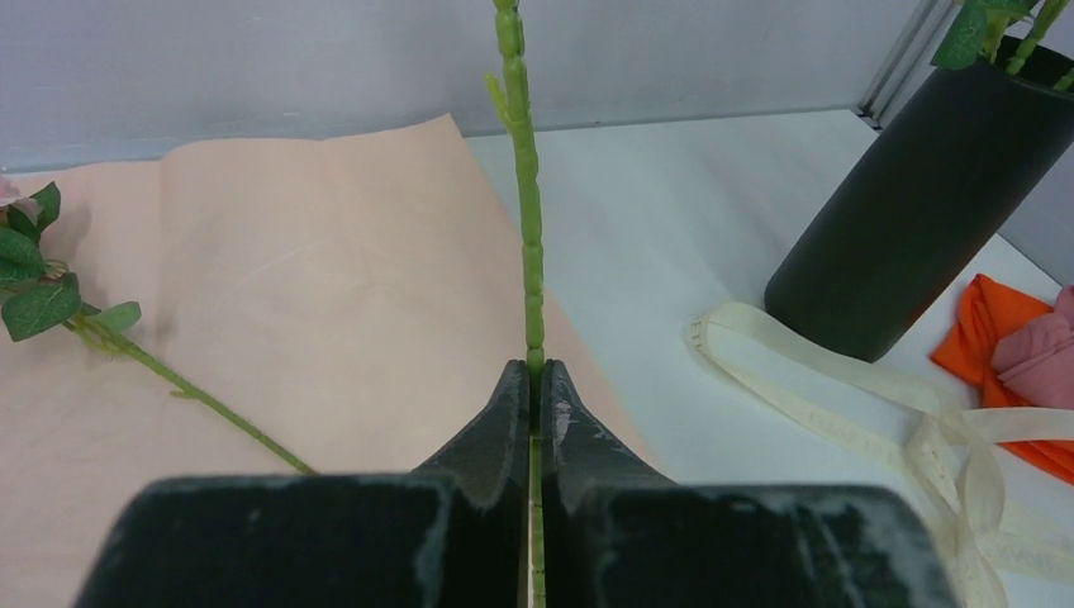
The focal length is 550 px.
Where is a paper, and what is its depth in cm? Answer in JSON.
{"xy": [314, 259], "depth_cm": 40.7}
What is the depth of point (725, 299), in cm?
43.8
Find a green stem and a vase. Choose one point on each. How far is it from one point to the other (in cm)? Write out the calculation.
Green stem: at (84, 326), depth ≈ 32.9 cm
Vase: at (949, 170), depth ≈ 29.6 cm
Difference across the image ≈ 50.8 cm
Depth difference = 32.9 − 29.6 = 3.3 cm
Distance = √(difference across the image² + depth difference²) = √(50.8² + 3.3²) = 50.9 cm
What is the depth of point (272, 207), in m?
0.434
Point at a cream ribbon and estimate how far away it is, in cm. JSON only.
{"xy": [989, 535], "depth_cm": 32.2}
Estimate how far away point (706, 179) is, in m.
0.544
